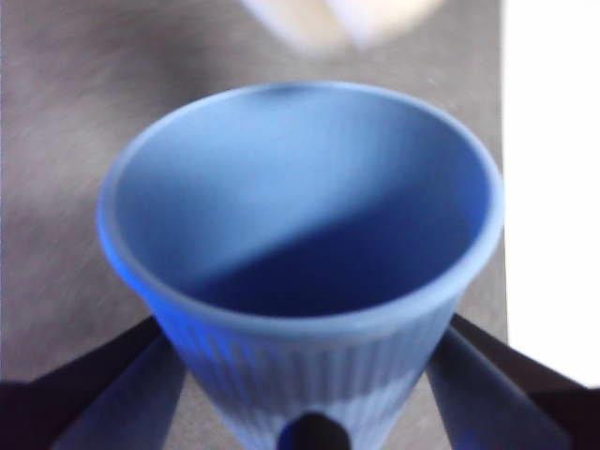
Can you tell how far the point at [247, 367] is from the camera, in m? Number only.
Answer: 0.067
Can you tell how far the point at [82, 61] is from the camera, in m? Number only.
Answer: 0.191
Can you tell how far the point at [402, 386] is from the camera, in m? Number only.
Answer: 0.084
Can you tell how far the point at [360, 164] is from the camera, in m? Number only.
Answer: 0.113
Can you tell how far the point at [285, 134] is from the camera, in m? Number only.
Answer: 0.110
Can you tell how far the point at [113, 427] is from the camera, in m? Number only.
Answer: 0.082
